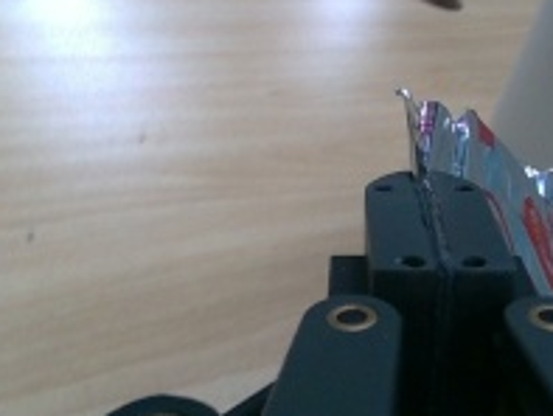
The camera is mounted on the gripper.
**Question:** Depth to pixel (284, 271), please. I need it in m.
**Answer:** 0.264 metres

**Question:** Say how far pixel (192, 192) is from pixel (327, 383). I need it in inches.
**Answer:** 9.1 inches

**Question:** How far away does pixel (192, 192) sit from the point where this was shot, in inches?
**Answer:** 11.4 inches

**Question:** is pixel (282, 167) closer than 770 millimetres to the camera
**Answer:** Yes

